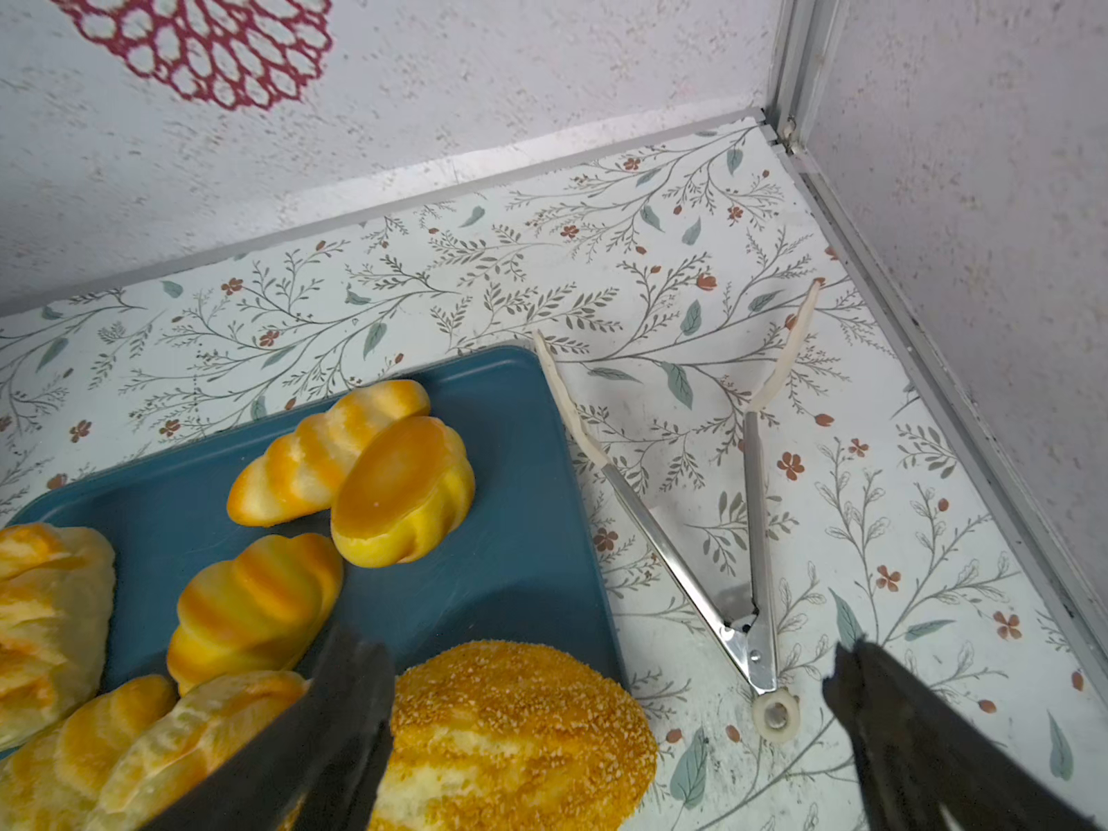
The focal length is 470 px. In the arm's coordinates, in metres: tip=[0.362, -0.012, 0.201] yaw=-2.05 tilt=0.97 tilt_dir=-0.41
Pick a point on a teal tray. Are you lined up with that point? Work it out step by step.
Teal tray: at (510, 578)
Going straight down, the gripper lands at: (657, 673)
Error right in the image ≈ -0.086 m
Error up in the image ≈ 0.048 m
Image right, in the arm's axes = (cos(yaw), sin(yaw)) = (cos(-2.05), sin(-2.05)) = (-0.461, -0.887)
Image up, in the arm's axes = (-sin(yaw), cos(yaw)) = (0.887, -0.461)
Move = error right × image right + error up × image up = -0.086 × (-0.461, -0.887) + 0.048 × (0.887, -0.461) = (0.082, 0.054) m
Target = tip + move = (0.362, -0.012) + (0.082, 0.054) = (0.444, 0.042) m
Length of the move = √(0.082² + 0.054²) = 0.098 m
Lined up (within 0.02 m)? 0.098 ≥ 0.02, so no
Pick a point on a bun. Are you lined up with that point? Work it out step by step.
Bun: at (289, 483)
Going straight down, the gripper lands at: (657, 673)
Error right in the image ≈ -0.218 m
Error up in the image ≈ 0.098 m
Image right, in the arm's axes = (cos(yaw), sin(yaw)) = (cos(-2.05), sin(-2.05)) = (-0.461, -0.887)
Image up, in the arm's axes = (-sin(yaw), cos(yaw)) = (0.887, -0.461)
Move = error right × image right + error up × image up = -0.218 × (-0.461, -0.887) + 0.098 × (0.887, -0.461) = (0.187, 0.148) m
Target = tip + move = (0.362, -0.012) + (0.187, 0.148) = (0.549, 0.136) m
Length of the move = √(0.187² + 0.148²) = 0.238 m
Lined up (within 0.02 m)? 0.238 ≥ 0.02, so no
